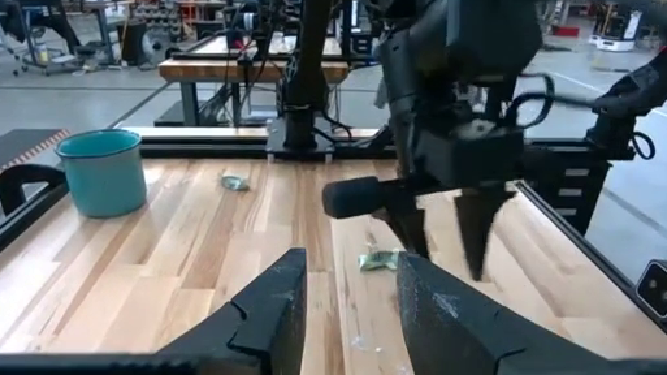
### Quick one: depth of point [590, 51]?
530.4 cm

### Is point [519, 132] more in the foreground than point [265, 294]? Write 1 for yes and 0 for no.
0

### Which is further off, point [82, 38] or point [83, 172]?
point [82, 38]

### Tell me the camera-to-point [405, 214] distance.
32.5 cm

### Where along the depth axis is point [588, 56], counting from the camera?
524.1 cm

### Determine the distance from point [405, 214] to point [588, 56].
600.0 cm

